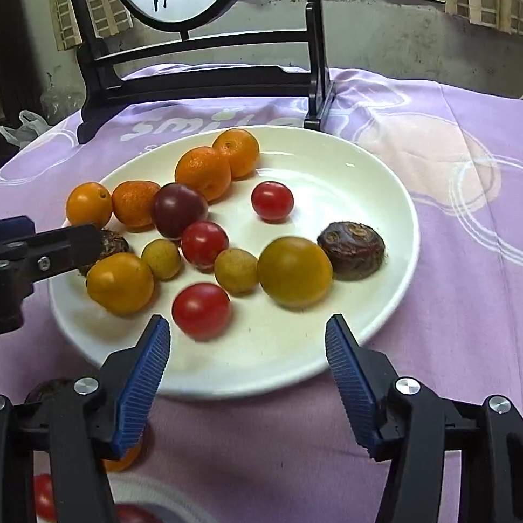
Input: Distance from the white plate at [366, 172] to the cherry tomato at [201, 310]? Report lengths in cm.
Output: Approx. 16.5 cm
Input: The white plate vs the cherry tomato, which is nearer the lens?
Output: The cherry tomato
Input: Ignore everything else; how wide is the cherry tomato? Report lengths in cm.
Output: Approx. 3.1 cm
